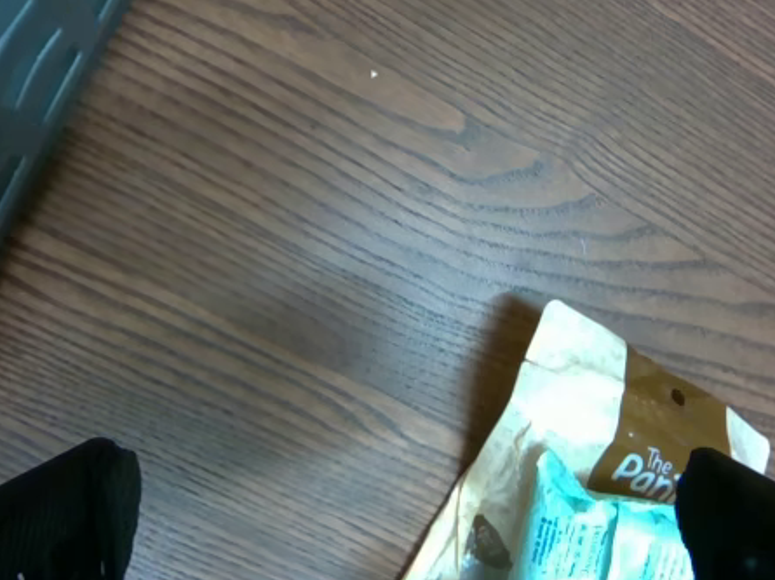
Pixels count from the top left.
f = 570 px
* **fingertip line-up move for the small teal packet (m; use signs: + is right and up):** [+0.076, -0.112]
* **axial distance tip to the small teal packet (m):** 0.075
